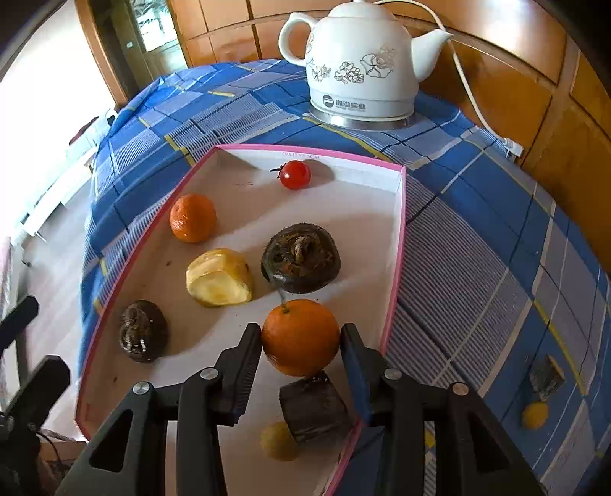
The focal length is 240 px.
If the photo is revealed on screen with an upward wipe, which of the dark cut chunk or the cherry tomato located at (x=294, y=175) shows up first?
The dark cut chunk
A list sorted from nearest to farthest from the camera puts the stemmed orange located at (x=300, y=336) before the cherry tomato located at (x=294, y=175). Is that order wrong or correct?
Correct
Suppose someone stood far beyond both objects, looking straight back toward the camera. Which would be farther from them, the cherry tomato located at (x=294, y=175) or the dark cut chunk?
The dark cut chunk
